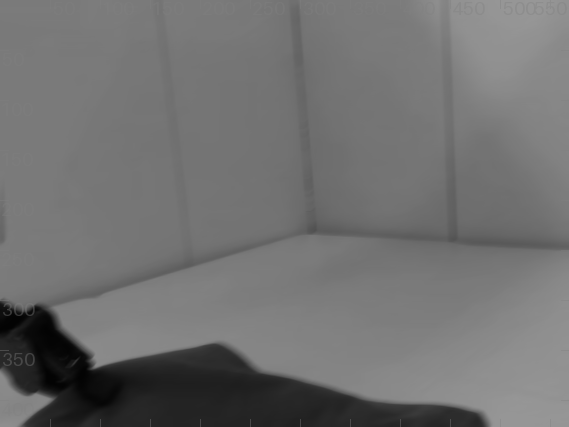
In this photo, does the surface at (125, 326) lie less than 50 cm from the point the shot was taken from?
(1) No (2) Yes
(1) No
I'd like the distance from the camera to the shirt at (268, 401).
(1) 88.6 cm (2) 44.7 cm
(2) 44.7 cm
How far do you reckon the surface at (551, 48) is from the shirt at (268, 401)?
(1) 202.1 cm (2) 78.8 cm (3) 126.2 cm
(2) 78.8 cm
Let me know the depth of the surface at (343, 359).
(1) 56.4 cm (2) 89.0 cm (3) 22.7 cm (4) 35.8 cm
(1) 56.4 cm
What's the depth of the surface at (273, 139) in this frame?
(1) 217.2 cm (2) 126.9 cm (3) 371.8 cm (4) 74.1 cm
(2) 126.9 cm
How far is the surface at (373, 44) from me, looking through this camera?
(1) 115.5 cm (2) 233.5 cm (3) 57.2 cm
(1) 115.5 cm
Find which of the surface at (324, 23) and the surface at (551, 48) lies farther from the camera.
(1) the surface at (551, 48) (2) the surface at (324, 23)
(2) the surface at (324, 23)
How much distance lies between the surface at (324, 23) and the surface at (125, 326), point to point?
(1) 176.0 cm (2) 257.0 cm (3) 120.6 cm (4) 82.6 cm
(4) 82.6 cm
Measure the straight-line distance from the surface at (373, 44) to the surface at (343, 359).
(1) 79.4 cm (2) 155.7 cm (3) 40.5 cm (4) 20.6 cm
(1) 79.4 cm
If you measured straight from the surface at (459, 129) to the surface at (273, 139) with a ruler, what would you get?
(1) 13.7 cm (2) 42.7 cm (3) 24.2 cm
(2) 42.7 cm
